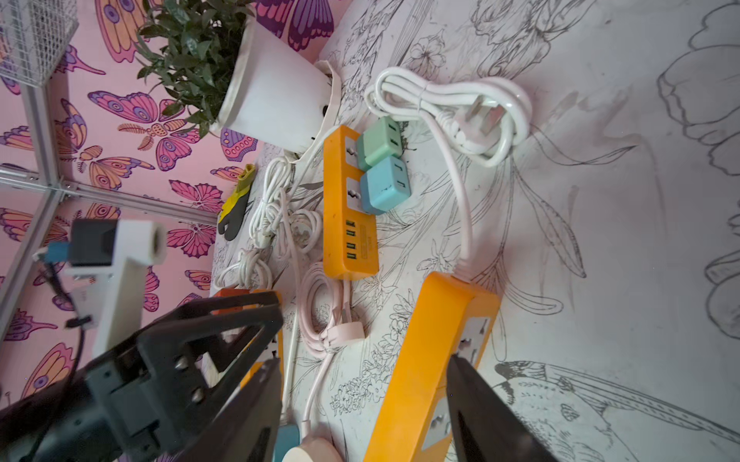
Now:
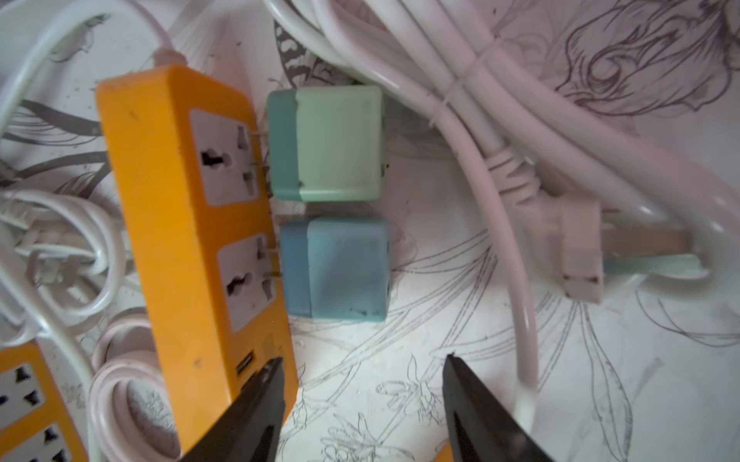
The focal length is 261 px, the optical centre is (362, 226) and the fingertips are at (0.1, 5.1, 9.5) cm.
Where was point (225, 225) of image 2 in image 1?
[349, 170]
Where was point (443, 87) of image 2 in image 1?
[417, 104]
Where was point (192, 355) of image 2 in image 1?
[333, 213]
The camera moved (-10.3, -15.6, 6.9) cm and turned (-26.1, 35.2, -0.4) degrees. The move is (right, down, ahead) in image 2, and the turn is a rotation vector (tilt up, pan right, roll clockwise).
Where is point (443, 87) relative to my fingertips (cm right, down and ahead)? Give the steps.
Match in image 1: (417, 104)
Lens distortion: small, but non-square pixels can throw off triangulation
Depth ≈ 8.8 cm
Right of the camera ≈ 2.7 cm
Down from the camera ≈ -4.4 cm
From the fingertips = (right, down, depth) - fingertips = (2.7, -4.4, 8.8) - (0.1, 5.1, 9.5) = (2.6, -9.5, -0.7) cm
Between the fingers? no
